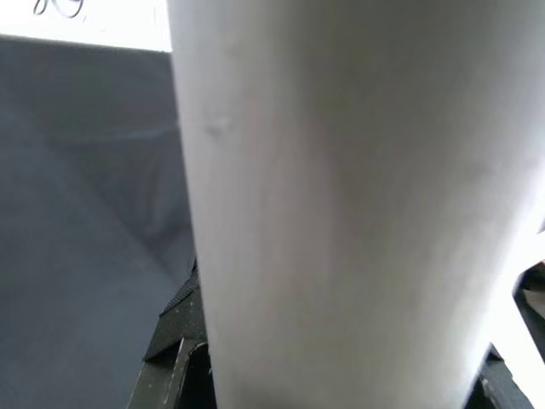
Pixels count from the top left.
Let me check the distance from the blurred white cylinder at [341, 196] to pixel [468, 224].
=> 0.018 m
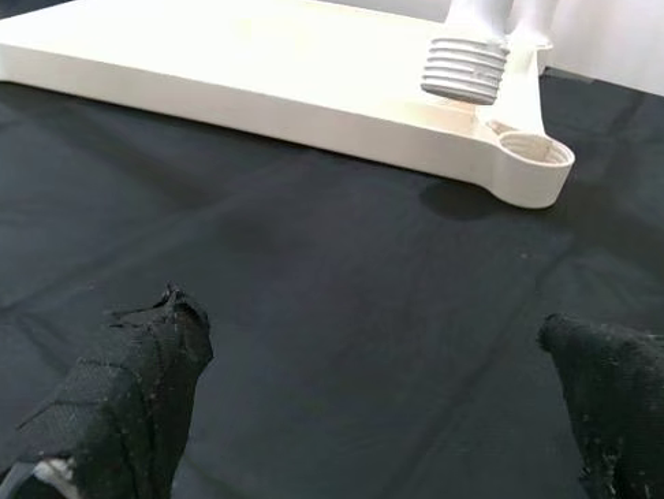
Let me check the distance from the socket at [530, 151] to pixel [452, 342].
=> 0.190 m
